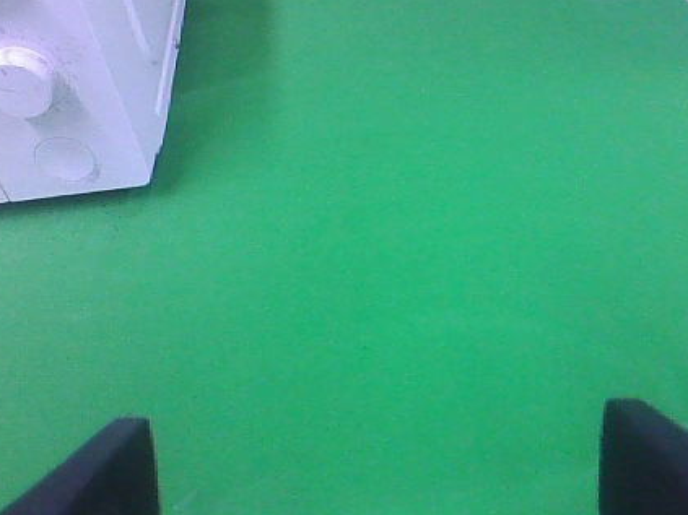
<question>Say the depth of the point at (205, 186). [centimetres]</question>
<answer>54.8</answer>
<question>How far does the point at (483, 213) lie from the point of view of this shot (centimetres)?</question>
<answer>50.4</answer>
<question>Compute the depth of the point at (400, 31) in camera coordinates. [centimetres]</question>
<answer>64.9</answer>
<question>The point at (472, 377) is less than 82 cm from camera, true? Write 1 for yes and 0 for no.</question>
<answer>1</answer>
